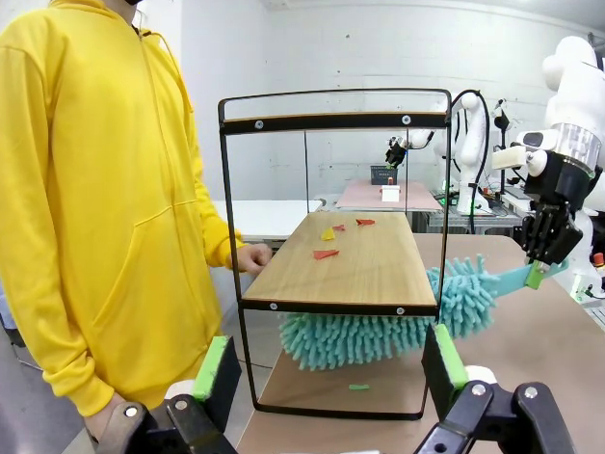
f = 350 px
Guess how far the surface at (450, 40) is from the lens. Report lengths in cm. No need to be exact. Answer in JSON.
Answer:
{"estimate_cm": 300}
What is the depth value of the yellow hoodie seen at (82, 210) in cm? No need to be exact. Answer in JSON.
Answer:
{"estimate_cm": 38}
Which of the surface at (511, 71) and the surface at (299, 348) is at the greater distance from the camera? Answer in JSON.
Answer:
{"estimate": "surface at (511, 71)"}
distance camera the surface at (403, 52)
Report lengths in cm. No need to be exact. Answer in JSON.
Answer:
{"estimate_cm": 314}
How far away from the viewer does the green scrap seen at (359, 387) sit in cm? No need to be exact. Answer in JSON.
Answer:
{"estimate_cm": 43}
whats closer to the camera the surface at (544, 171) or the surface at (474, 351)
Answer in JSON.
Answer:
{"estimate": "surface at (544, 171)"}
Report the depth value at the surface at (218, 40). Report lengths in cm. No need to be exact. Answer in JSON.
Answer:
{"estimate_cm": 221}
